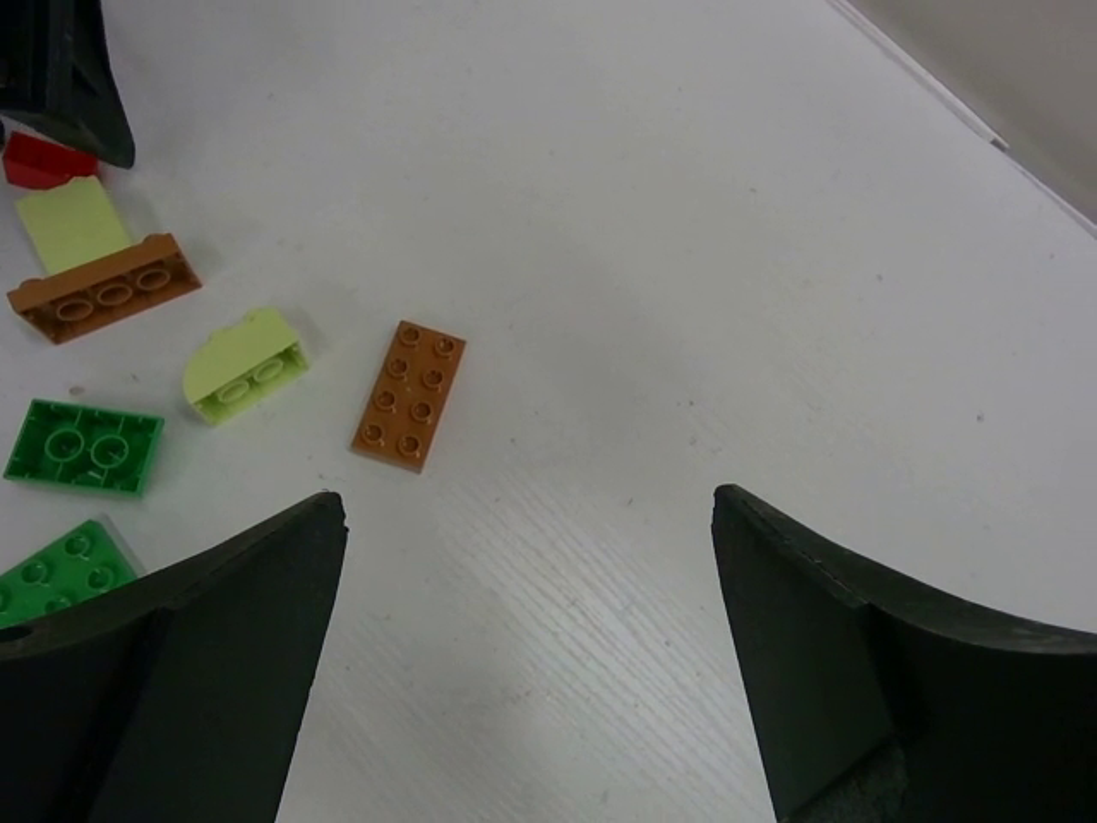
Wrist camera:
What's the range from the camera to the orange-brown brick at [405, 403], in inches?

11.6 in.

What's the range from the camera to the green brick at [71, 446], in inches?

10.3 in.

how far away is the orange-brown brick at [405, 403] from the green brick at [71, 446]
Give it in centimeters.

13.0 cm.

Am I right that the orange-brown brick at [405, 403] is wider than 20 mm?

Yes.

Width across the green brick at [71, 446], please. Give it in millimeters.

32 mm.

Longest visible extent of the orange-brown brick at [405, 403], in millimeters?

63 mm.

